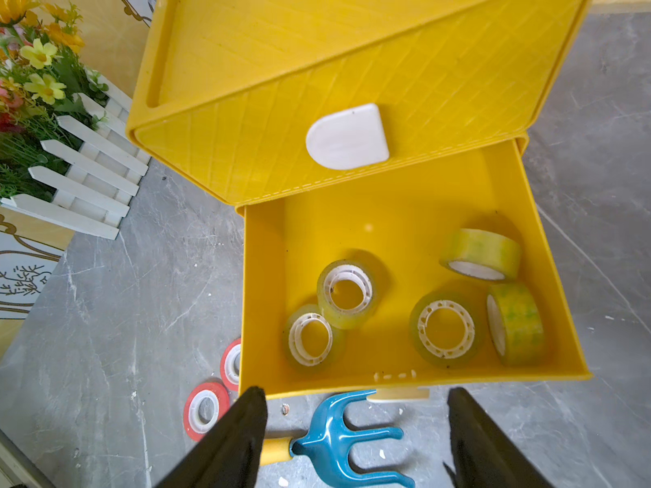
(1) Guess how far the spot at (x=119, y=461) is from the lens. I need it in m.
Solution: 0.336 meters.
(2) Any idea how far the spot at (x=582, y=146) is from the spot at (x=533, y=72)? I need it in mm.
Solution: 244 millimeters.
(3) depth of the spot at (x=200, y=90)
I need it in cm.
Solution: 12.4 centimeters.
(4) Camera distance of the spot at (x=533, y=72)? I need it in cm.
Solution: 10.6 centimeters.
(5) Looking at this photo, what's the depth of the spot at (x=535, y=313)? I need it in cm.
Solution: 13.9 centimeters.
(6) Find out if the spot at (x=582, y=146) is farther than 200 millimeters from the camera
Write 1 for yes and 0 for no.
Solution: 1
